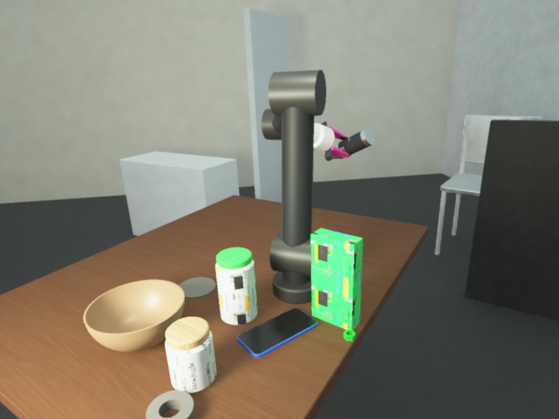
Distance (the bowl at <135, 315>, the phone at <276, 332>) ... 29.9 cm
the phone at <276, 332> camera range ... 70.8 cm
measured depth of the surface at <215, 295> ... 85.4 cm
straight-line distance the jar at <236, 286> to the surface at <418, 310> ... 144.0 cm
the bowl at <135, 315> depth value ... 76.7 cm
